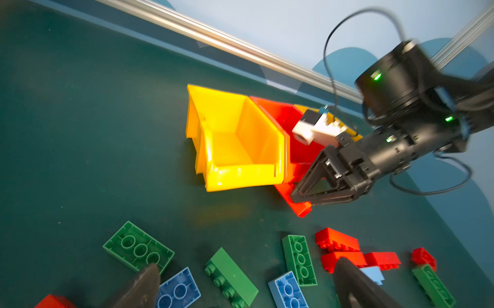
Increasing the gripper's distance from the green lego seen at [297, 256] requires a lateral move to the left.
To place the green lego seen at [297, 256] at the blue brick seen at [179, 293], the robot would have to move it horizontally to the left in the image.
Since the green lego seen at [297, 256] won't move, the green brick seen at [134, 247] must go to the right in the image to meet it.
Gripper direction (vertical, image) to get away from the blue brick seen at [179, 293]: up.
